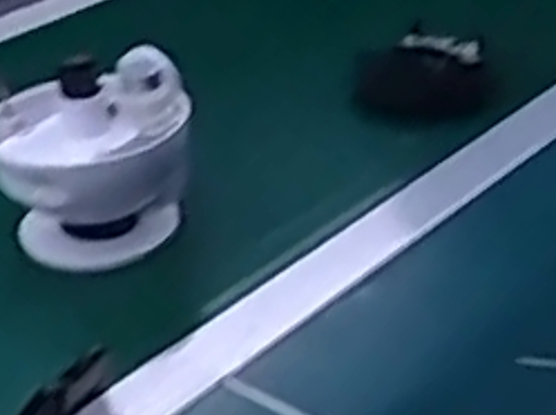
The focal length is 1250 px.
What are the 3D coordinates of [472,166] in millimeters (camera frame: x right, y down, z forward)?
(142, -30, 910)

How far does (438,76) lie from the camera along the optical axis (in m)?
0.891

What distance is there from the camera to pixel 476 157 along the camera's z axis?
903 mm

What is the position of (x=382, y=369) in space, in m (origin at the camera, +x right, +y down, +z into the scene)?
(0.059, 0.091, 0.700)

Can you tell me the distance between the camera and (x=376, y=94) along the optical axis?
0.893 m

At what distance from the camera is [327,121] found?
0.919m

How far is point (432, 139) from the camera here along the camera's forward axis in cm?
90.0

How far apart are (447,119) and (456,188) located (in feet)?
0.182

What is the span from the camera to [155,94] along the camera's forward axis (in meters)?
0.721

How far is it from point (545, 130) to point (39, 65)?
854 millimetres

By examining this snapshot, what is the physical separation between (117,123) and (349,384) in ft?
0.651

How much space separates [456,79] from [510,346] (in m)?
0.258

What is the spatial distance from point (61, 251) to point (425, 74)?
0.304 m

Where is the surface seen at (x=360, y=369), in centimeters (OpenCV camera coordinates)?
(4.6, 9.0, 69.7)

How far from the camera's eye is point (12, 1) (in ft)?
5.106

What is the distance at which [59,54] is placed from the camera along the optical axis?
61.45 inches

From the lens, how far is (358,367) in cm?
69.6

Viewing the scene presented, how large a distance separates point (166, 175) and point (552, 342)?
246mm
